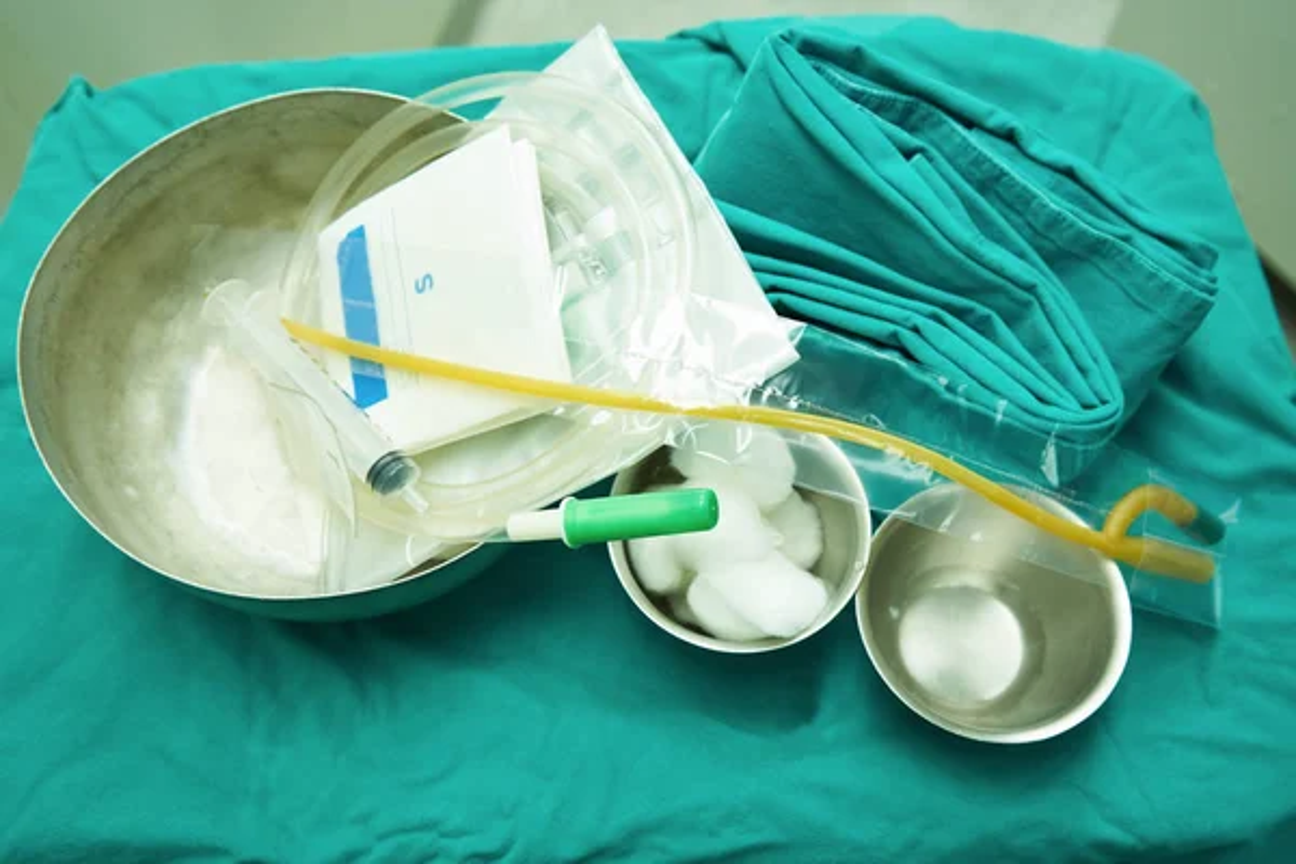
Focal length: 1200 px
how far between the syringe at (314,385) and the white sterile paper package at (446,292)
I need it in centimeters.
6.5 centimeters

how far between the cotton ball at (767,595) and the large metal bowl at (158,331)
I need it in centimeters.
29.7 centimeters

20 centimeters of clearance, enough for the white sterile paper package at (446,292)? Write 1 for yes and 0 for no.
1

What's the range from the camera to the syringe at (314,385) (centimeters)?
48.5 centimeters

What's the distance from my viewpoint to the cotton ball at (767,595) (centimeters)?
45.5 centimeters

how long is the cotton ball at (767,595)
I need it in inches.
1.9 inches

